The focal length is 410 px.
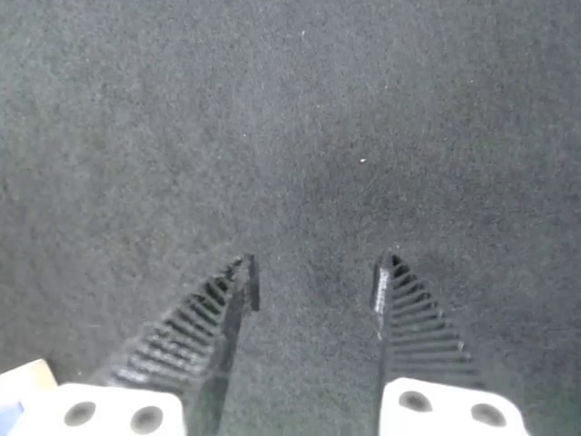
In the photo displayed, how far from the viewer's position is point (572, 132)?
135mm

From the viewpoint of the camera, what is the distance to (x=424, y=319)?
0.108m

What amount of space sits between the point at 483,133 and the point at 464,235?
3.5cm

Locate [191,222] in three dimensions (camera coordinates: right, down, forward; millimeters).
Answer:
(-35, 4, 152)

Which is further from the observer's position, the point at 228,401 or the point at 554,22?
the point at 228,401

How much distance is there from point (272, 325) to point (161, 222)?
2.22 inches

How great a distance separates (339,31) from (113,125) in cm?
8.6

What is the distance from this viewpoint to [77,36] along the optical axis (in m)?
0.147

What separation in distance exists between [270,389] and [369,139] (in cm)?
9.9

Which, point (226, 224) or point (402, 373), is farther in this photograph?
point (226, 224)

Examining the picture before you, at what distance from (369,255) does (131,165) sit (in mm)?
93

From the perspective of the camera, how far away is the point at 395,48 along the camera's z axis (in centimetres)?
13.8

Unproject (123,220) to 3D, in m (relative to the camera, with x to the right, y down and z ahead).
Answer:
(-0.061, 0.003, 0.154)

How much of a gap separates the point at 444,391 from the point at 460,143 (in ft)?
0.281

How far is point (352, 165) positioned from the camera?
14.4 cm

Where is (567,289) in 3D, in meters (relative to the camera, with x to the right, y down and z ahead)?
(0.097, 0.027, 0.142)

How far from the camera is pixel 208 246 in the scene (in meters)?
0.152

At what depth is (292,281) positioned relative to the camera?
0.151m

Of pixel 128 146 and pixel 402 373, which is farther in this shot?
pixel 128 146

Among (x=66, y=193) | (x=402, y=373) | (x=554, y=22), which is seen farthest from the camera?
(x=66, y=193)

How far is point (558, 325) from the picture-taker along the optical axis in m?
0.143

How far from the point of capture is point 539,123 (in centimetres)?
13.6

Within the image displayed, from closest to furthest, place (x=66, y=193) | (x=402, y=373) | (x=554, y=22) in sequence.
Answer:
(x=402, y=373)
(x=554, y=22)
(x=66, y=193)
